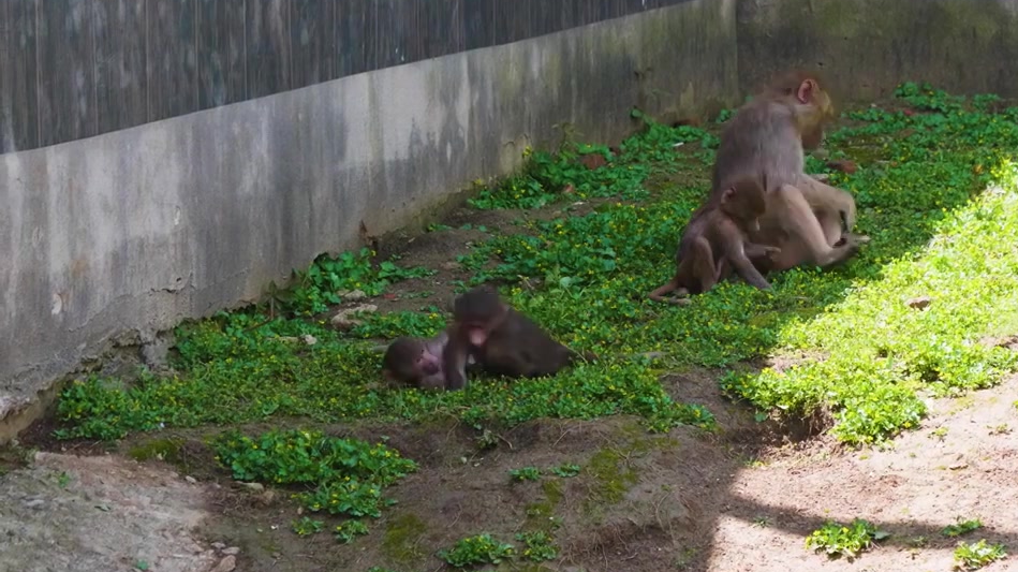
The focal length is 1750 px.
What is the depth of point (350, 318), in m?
9.094
